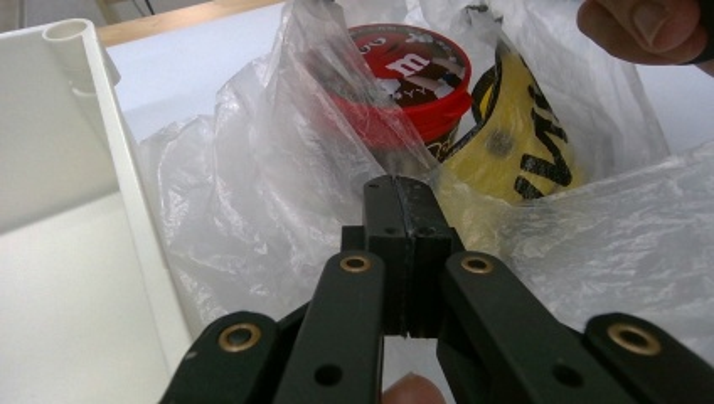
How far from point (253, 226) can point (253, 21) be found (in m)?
0.24

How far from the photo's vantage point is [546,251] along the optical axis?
5.20 inches

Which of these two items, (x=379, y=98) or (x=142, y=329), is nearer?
(x=379, y=98)

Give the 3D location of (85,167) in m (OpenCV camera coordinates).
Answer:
(-0.142, -0.018, 0.189)

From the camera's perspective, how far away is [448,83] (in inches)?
5.19

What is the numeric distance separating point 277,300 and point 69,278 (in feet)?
0.33

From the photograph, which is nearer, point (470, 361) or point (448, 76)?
point (470, 361)

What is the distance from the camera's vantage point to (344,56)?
130 millimetres

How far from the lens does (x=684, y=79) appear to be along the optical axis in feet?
0.79

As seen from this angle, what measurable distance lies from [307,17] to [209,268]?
110mm

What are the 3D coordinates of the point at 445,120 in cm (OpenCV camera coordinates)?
(3.2, -2.9, 13.1)

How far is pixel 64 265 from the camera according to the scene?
0.17 metres

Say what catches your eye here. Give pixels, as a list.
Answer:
- bag (253, 169)
- yellow packet (514, 143)

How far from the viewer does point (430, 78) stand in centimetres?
13.2

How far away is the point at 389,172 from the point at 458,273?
54 millimetres

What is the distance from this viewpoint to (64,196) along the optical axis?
19.1cm

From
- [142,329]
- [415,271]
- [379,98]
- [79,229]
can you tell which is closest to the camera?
[415,271]

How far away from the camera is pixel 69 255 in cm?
17.4
